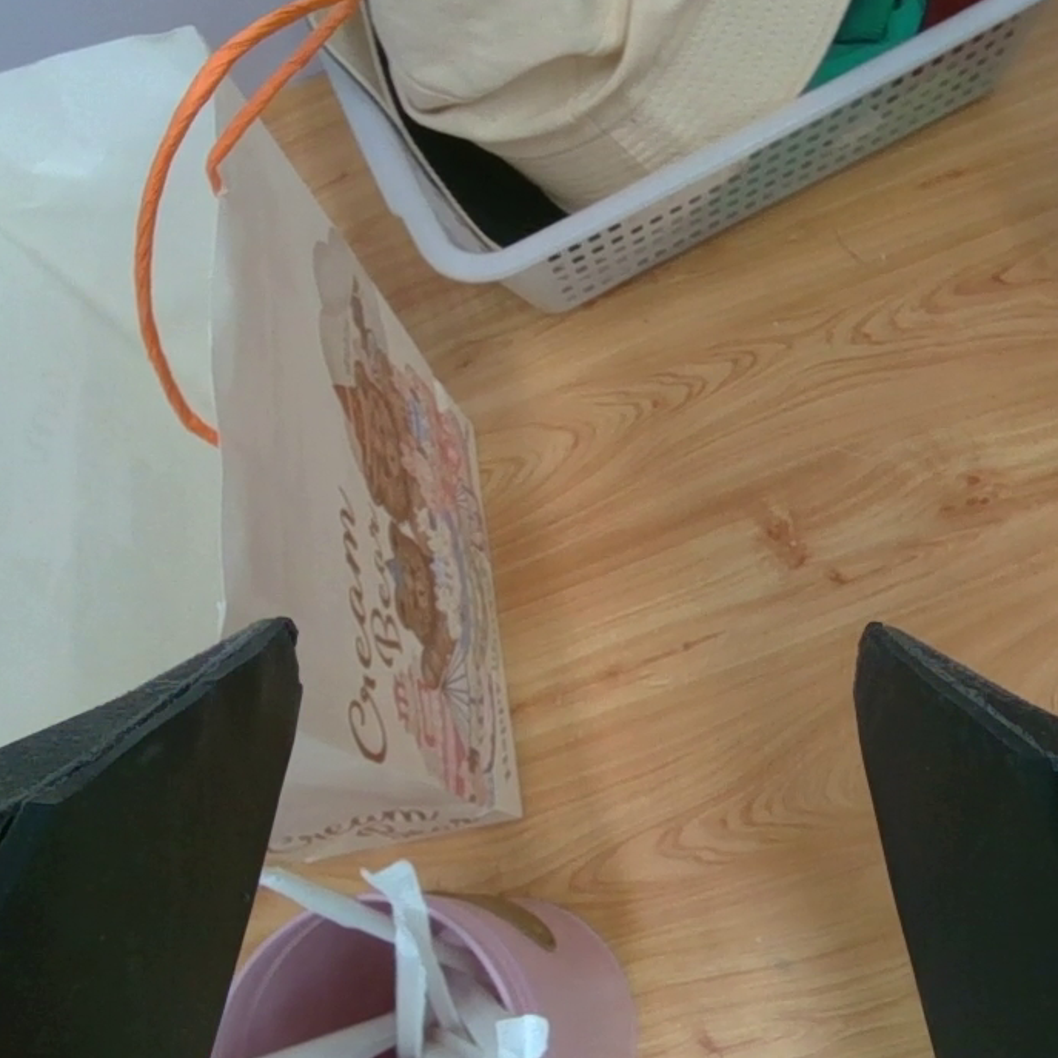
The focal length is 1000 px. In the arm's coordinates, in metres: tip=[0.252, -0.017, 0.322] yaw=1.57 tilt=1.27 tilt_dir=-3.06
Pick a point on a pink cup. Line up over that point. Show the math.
Pink cup: pixel (314, 978)
Going straight down, the gripper lands at: (759, 841)
Gap right in the image ≈ -0.143 m
Gap up in the image ≈ -0.054 m
Image right, in the arm's axes = (cos(yaw), sin(yaw)) = (cos(1.57), sin(1.57)) = (0.001, 1.000)
Image up, in the arm's axes = (-sin(yaw), cos(yaw)) = (-1.000, 0.001)
Move = gap right × image right + gap up × image up = -0.143 × (0.001, 1.000) + (-0.054) × (-1.000, 0.001) = (0.054, -0.143) m
Target = tip + move = (0.252, -0.017) + (0.054, -0.143) = (0.306, -0.160) m
Length of the move = √(0.054² + (-0.143)²) = 0.153 m
Lined up before the move (within 0.02 m)? 0.153 ≥ 0.02, so no
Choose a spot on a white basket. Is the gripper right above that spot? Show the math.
White basket: pixel (924, 77)
Going straight down, the gripper lands at: (759, 841)
Gap right in the image ≈ 0.103 m
Gap up in the image ≈ 0.338 m
Image right, in the arm's axes = (cos(yaw), sin(yaw)) = (cos(1.57), sin(1.57)) = (0.001, 1.000)
Image up, in the arm's axes = (-sin(yaw), cos(yaw)) = (-1.000, 0.001)
Move = gap right × image right + gap up × image up = 0.103 × (0.001, 1.000) + 0.338 × (-1.000, 0.001) = (-0.338, 0.103) m
Target = tip + move = (0.252, -0.017) + (-0.338, 0.103) = (-0.086, 0.086) m
Length of the move = √((-0.338)² + 0.103²) = 0.353 m
Lined up (within 0.02 m)? 0.353 ≥ 0.02, so no
